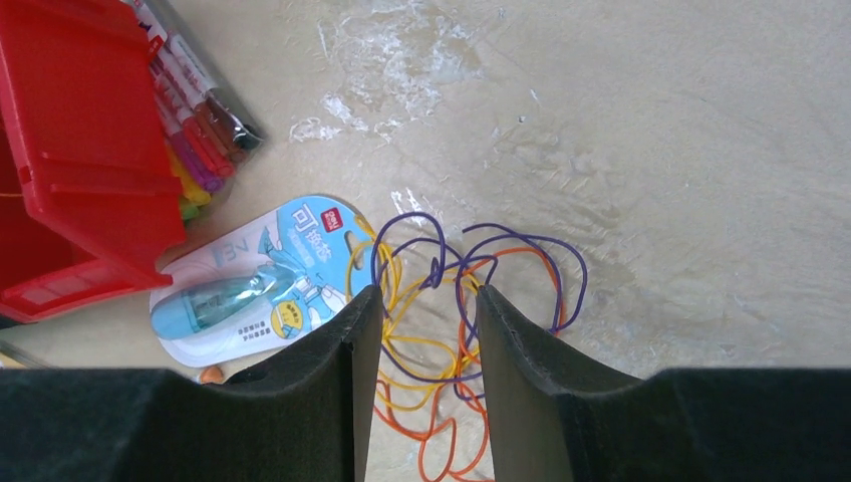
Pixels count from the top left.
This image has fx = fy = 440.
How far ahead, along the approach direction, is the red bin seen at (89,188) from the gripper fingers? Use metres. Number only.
0.064
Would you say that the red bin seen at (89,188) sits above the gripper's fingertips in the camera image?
yes
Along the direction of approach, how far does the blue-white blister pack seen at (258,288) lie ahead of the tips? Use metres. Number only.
0.058
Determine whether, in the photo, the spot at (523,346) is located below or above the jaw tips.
below
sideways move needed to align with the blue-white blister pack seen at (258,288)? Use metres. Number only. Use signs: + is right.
-0.100
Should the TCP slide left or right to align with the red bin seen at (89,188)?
left
